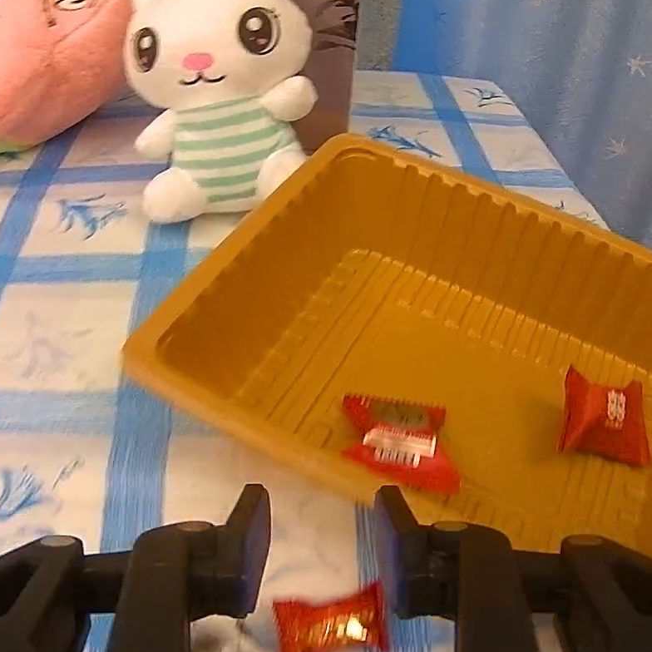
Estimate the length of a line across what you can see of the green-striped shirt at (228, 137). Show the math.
Real size ≈ 6.4 cm
Endpoints: (194, 178), (260, 100)
Size in the image = √((260 − 194)² + (178 − 100)²) = 102 px
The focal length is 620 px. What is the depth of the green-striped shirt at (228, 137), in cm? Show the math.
Depth = focal length × real size / size in the image = 620 × 6.4 / 102 = 38.9 cm
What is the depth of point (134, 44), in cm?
35.4
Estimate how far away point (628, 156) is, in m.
0.648
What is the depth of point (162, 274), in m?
0.373
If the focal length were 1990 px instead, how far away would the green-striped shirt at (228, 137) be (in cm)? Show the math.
Depth = focal length × real size / size in the image = 1990 × 6.4 / 102 = 124.9 cm
